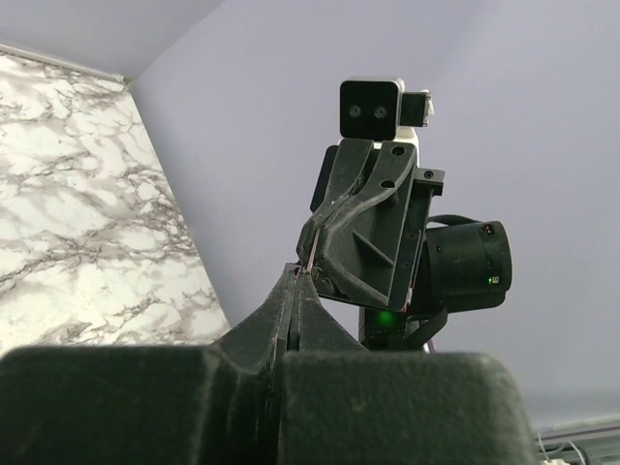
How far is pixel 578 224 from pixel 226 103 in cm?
72.7

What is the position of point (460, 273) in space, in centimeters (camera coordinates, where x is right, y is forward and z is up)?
(11.7, 30.0, -2.9)

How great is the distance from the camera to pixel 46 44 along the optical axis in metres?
0.714

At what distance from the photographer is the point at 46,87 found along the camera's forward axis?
0.706 metres

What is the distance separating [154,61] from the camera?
903 millimetres

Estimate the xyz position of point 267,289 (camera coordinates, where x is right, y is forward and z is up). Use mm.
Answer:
(-103, 870, -119)

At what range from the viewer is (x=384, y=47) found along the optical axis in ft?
2.296

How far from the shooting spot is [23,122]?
639mm

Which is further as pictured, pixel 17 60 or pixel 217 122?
pixel 217 122

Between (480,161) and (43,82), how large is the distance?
2.675 ft

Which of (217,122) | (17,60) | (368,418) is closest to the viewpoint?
(368,418)

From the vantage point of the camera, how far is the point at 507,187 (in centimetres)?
65.1

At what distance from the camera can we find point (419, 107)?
0.872 feet

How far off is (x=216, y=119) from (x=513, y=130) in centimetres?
60.9

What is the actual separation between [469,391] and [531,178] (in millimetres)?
709

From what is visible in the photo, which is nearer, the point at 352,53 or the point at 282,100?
the point at 352,53

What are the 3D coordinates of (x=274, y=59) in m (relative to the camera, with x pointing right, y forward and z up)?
(-0.079, 0.787, 0.370)

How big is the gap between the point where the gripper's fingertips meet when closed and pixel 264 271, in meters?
0.728

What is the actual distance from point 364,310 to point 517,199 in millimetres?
452

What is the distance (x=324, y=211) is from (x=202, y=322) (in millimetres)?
714

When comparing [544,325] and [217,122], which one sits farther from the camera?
[217,122]

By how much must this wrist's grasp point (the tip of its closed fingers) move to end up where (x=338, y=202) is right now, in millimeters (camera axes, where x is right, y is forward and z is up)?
(19, 36, 35)

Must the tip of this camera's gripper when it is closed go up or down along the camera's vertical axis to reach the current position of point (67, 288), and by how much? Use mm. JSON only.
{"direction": "down", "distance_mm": 62}

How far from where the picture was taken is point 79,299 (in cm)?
60.5

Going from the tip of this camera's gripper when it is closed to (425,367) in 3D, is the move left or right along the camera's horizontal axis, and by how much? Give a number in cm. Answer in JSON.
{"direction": "right", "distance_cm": 1.6}

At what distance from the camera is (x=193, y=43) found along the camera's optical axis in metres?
0.857

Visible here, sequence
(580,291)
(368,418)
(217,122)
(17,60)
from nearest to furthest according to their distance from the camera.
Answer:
(368,418) < (580,291) < (17,60) < (217,122)
